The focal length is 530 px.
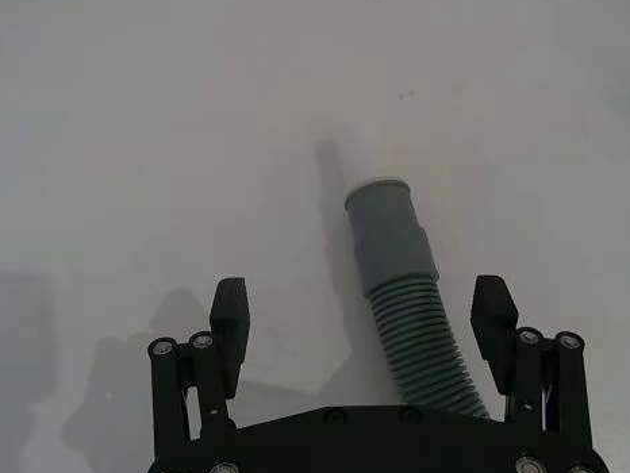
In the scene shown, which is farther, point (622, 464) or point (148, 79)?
point (148, 79)

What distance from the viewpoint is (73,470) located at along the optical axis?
18.3 centimetres

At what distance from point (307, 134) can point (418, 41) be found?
0.083 metres

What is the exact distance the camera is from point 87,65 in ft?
0.806

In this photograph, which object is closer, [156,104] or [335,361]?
[335,361]

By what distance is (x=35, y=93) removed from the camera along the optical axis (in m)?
0.237

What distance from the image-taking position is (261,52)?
10.12 inches

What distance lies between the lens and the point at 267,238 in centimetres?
22.0

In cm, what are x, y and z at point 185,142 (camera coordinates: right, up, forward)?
(-5.6, 4.1, 23.4)

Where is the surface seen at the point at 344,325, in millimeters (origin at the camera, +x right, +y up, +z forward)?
(12, -35, 210)

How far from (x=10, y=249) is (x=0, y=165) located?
0.126 feet

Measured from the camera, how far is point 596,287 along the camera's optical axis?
22.5 centimetres

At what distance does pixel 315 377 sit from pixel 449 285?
0.220ft

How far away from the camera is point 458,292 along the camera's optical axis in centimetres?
21.9

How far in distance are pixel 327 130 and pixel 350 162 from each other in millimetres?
19

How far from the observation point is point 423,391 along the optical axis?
0.177 meters

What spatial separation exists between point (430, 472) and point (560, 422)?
0.135 feet

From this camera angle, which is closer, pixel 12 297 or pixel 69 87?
pixel 12 297

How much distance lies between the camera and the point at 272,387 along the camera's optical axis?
19.9 centimetres

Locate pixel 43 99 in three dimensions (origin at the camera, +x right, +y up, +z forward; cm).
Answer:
(-11.8, 6.0, 23.7)

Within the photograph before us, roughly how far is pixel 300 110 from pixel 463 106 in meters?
0.080
